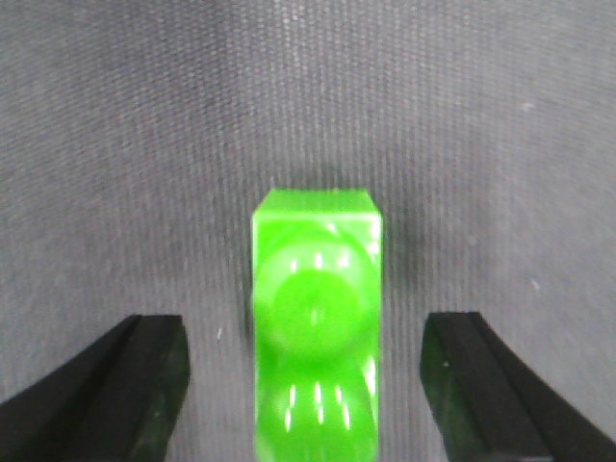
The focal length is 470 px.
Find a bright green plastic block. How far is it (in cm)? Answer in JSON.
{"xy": [315, 238], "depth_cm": 10.4}
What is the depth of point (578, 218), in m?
0.14
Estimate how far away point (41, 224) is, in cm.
14.9
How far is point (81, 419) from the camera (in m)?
0.08
